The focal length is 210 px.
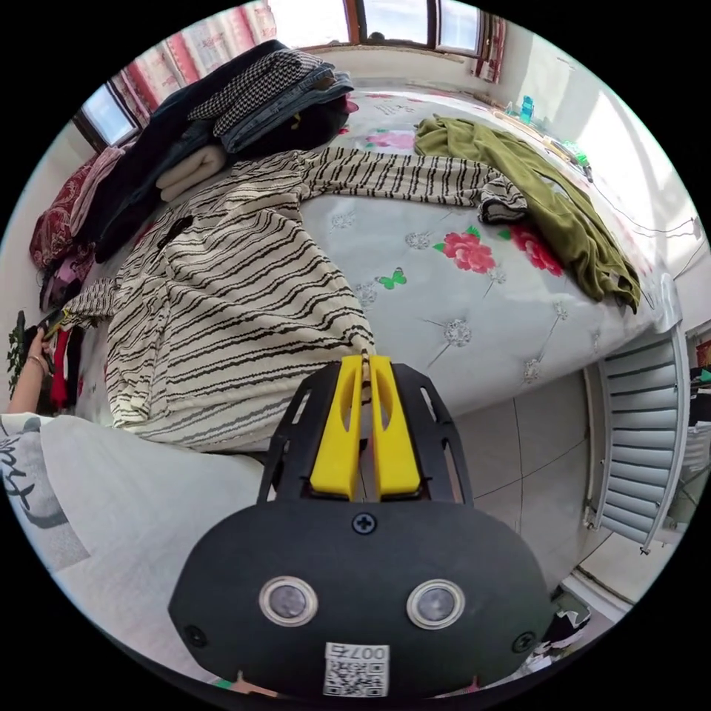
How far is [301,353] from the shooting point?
0.663ft

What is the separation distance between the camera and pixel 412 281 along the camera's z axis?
219 millimetres

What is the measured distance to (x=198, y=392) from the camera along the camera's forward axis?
0.669ft

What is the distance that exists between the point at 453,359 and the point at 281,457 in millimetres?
185

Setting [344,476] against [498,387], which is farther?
[498,387]

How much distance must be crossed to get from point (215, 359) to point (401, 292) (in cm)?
22.7

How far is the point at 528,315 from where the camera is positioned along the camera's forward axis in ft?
0.66

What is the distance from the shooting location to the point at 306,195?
0.827ft

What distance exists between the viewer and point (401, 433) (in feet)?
0.24

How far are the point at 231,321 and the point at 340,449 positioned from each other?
222mm

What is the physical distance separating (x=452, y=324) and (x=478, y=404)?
3.57 inches

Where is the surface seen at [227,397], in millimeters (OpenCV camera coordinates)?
(-142, 36, 200)

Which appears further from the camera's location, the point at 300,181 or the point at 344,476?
the point at 300,181

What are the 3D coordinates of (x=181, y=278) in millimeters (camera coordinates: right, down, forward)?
(-268, -131, 236)

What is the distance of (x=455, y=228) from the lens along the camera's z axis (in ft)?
0.76

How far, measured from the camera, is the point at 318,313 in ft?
0.68

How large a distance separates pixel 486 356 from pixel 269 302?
0.811ft

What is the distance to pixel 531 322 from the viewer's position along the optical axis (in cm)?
19.8

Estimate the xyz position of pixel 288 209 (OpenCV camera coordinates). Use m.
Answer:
(-0.101, -0.226, 0.248)

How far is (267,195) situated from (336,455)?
37.4cm
